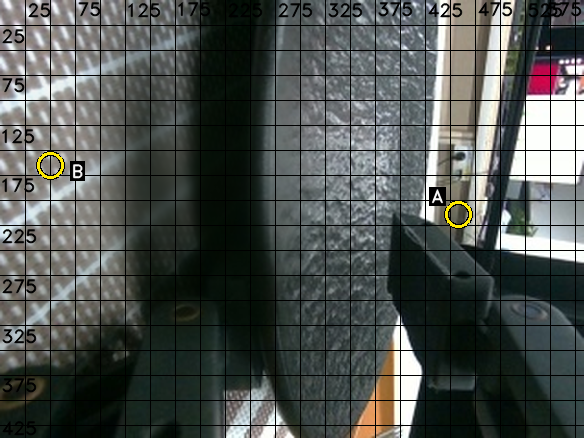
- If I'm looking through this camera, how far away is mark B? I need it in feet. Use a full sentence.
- In this image, the depth of mark B is roughly 0.2 feet.
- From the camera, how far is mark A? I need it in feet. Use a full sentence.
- The camera depth at mark A is 6.1 feet.
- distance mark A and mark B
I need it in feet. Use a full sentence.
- Mark B lies at a distance from mark A of about 6.5 feet.
